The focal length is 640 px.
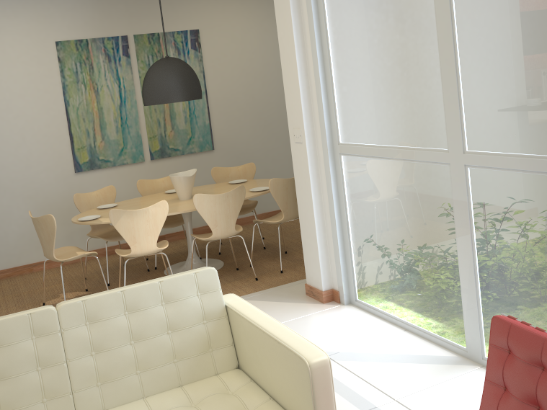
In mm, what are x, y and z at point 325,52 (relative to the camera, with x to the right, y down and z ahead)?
(389, -1142, 4715)

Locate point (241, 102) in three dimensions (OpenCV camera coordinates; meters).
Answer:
(-0.40, -1.30, 8.04)

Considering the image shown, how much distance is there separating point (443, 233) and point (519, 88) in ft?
3.55

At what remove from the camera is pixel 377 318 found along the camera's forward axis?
4.79 metres

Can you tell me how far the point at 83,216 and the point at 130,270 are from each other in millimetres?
931

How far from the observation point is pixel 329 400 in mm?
2554

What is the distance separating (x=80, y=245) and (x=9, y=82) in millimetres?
2006

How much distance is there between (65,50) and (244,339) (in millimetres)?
5071

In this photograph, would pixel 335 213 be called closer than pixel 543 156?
No

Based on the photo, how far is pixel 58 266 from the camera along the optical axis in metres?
7.25

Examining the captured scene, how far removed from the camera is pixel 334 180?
4923 mm

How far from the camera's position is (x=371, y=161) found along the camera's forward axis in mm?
4504

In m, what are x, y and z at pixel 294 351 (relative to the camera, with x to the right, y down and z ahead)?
(0.08, 0.57, 2.59)

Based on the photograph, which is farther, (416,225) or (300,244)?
(300,244)

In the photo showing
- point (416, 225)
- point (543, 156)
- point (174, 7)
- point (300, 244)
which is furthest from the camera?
point (174, 7)

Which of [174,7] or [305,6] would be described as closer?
[305,6]

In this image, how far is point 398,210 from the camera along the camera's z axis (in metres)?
4.35

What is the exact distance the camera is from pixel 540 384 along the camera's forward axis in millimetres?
2317

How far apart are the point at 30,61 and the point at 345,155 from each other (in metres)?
4.01

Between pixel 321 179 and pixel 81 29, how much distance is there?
3698 millimetres

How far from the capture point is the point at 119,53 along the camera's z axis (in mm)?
7239

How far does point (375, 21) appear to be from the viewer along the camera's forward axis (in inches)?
163

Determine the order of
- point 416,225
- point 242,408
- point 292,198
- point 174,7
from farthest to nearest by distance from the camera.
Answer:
point 174,7 → point 292,198 → point 416,225 → point 242,408
